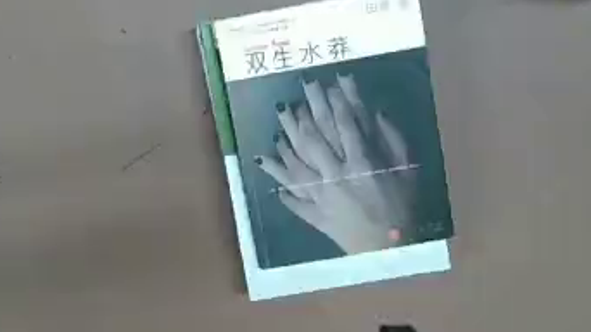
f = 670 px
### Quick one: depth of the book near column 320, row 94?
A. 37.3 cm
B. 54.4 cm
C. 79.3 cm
B.

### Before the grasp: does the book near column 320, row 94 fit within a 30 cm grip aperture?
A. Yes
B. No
A.

